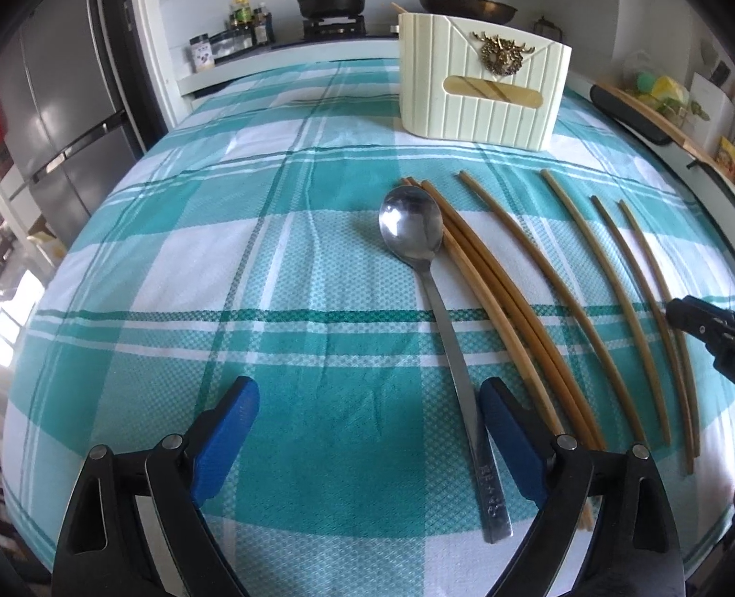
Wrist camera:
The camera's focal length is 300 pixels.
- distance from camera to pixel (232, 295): 0.15 m
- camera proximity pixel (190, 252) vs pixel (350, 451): Pixel (350, 451)
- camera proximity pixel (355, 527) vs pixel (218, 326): Pixel (355, 527)
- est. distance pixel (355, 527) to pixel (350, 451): 0.03 m
